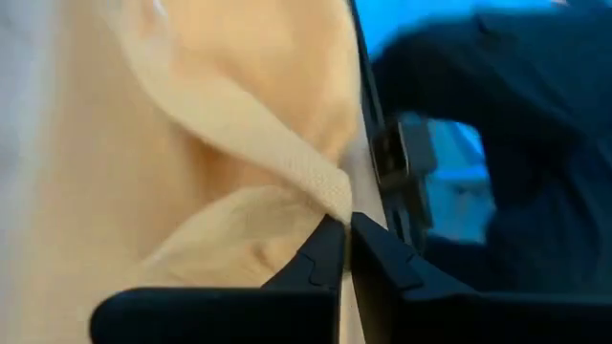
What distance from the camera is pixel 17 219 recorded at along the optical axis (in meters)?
0.194

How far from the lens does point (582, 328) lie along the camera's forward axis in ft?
0.111

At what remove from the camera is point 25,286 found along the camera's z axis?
0.184m

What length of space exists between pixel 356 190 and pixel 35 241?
22.5cm

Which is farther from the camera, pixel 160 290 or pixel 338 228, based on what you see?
pixel 338 228

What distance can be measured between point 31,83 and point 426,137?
0.967ft

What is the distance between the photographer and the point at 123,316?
0.118 ft

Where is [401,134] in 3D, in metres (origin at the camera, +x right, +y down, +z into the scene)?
(0.070, -0.031, 0.234)

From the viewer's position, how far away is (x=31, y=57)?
22.8 cm

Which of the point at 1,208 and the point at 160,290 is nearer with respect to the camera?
the point at 160,290

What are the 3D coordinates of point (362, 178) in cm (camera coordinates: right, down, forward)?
(4.7, 0.3, 27.2)

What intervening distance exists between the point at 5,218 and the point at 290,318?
25.1 centimetres

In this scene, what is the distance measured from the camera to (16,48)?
0.232m

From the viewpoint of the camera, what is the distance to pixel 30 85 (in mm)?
220

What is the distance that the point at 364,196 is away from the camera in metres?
0.266

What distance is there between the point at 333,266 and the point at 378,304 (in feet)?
0.046

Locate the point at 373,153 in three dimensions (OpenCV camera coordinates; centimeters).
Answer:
(5.7, -1.9, 27.3)

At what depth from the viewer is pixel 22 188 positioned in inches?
7.84

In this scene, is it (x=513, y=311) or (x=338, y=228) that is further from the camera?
(x=338, y=228)

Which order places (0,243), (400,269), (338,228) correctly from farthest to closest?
(0,243) → (338,228) → (400,269)

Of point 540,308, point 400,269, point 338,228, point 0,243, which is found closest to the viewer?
point 540,308

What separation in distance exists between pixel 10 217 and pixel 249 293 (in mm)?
243

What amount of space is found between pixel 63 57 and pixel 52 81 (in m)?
0.022
